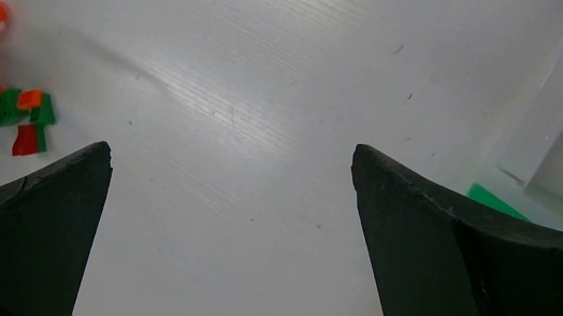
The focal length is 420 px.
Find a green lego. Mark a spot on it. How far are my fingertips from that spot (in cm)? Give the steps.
Where the fingertips would meet: pixel (229, 153), depth ≈ 14.9 cm
Green lego: pixel (3, 105), depth ≈ 45.2 cm
Ahead = object depth - fingertip depth = 45.2 - 14.9 = 30.3 cm
Right of the fingertips ≈ -25.5 cm
Down from the fingertips ≈ -1.3 cm
Distance = √(ahead² + right² + down²) = √(30.3² + (-25.5)² + (-1.3)²) = 39.6 cm
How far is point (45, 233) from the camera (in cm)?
10.2
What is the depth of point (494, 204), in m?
0.248
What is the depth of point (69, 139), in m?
0.441
